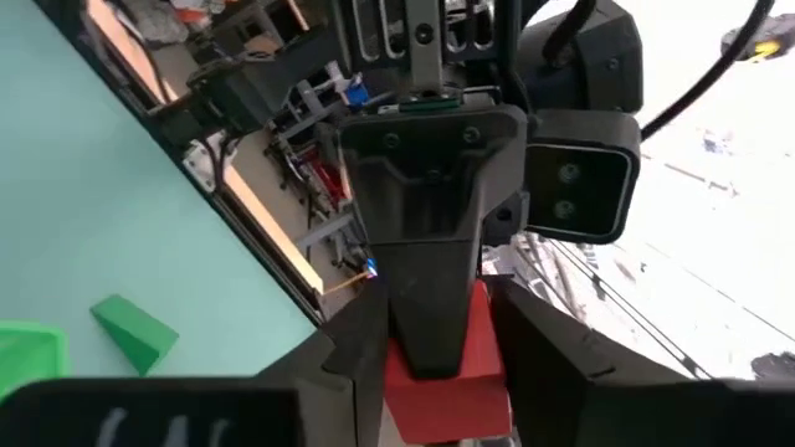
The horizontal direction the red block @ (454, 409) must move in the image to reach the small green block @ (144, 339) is left.
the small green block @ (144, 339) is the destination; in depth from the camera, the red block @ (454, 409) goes farther
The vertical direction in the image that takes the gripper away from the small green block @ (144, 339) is up.
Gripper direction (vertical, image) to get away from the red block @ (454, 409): up.
